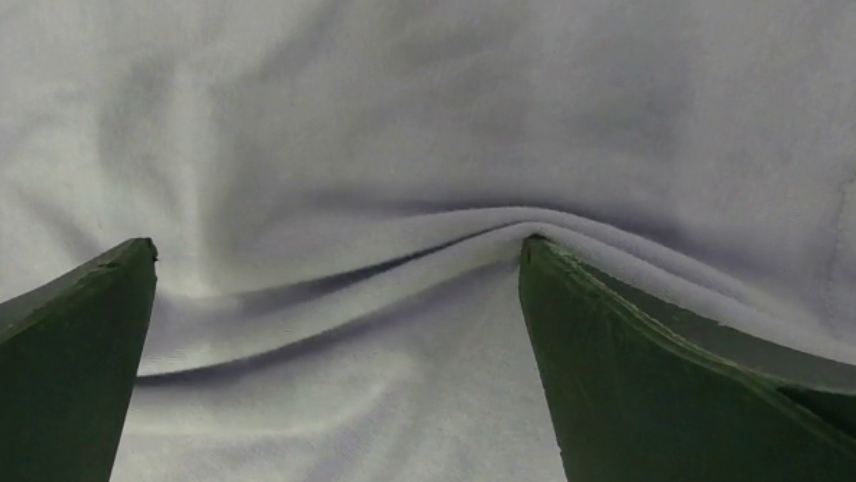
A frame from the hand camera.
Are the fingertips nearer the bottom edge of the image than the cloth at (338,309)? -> No.
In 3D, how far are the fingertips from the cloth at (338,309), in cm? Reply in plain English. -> The cloth at (338,309) lies roughly 3 centimetres from the fingertips.
